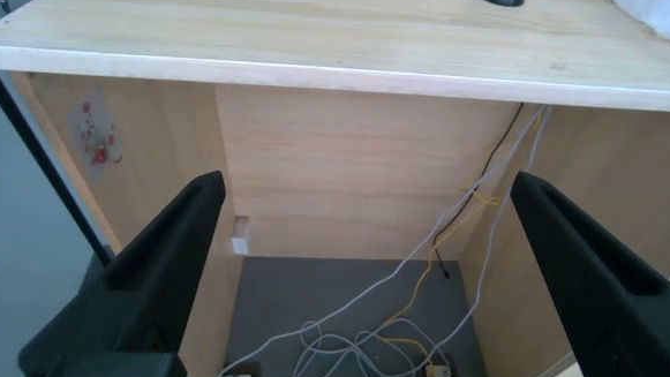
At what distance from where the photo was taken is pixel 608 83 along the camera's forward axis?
0.968 ft

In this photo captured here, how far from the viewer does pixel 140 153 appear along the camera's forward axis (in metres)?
0.500

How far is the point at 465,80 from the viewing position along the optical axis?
0.281 metres

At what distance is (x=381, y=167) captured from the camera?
101.3cm

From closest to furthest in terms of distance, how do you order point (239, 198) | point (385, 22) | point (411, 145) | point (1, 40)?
point (1, 40), point (385, 22), point (411, 145), point (239, 198)

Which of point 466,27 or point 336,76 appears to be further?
point 466,27

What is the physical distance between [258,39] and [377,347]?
1.007 meters

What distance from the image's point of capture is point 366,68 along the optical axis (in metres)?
0.278

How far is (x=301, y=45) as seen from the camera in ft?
0.981

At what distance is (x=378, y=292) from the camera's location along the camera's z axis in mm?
1214

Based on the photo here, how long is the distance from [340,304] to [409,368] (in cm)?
27.0

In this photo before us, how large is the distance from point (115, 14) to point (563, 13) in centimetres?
45.3

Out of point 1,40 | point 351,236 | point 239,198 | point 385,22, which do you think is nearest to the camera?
point 1,40

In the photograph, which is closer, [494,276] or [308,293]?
[494,276]

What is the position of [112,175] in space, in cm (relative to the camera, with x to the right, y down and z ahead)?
(-24.7, -1.4, 43.0)

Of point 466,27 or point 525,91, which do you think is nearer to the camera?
point 525,91

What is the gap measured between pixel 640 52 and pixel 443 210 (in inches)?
31.36

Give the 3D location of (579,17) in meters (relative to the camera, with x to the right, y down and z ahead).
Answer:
(0.269, -0.188, 0.415)

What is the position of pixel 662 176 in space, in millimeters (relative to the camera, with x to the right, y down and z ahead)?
(506, -18, 575)

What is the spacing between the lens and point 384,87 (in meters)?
0.284

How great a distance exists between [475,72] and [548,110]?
661 millimetres

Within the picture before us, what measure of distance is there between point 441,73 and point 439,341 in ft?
3.370

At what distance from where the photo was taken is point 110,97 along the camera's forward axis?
426 millimetres
